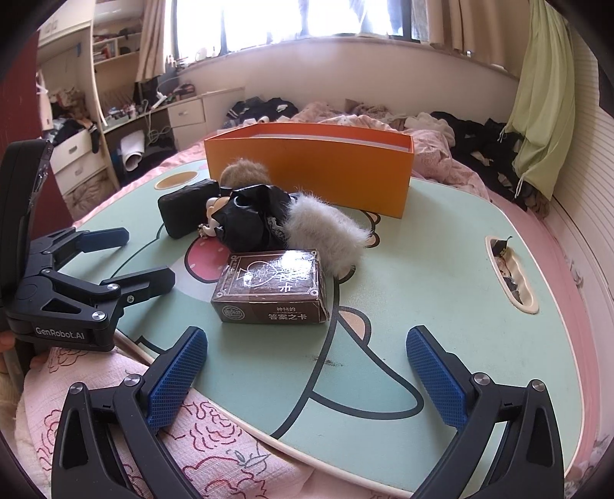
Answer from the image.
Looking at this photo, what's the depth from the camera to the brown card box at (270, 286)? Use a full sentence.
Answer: The distance from the camera to the brown card box at (270, 286) is 4.6 in.
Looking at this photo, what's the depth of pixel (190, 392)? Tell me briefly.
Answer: The distance from the camera to pixel (190, 392) is 3.4 in.
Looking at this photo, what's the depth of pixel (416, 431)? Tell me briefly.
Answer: The distance from the camera to pixel (416, 431) is 3.0 in.
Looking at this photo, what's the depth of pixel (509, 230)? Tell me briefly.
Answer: The distance from the camera to pixel (509, 230) is 8.1 in.
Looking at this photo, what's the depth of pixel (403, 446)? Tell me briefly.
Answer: The distance from the camera to pixel (403, 446) is 2.8 in.
